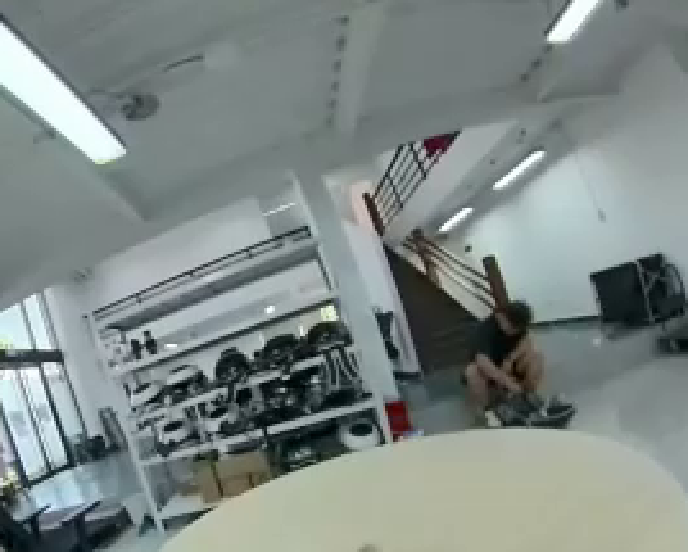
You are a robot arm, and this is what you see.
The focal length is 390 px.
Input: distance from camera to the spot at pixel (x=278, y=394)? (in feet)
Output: 10.0 feet
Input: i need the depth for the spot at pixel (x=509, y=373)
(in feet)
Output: 11.0 feet
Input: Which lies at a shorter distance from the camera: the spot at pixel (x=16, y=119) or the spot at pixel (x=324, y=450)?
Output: The spot at pixel (x=16, y=119)
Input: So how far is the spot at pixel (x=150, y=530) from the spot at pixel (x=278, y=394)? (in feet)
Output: 5.4 feet
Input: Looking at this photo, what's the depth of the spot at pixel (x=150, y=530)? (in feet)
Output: 8.1 feet
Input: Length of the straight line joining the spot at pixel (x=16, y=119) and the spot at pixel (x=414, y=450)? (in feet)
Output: 8.0 feet
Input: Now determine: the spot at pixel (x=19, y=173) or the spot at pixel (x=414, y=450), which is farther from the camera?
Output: The spot at pixel (x=19, y=173)
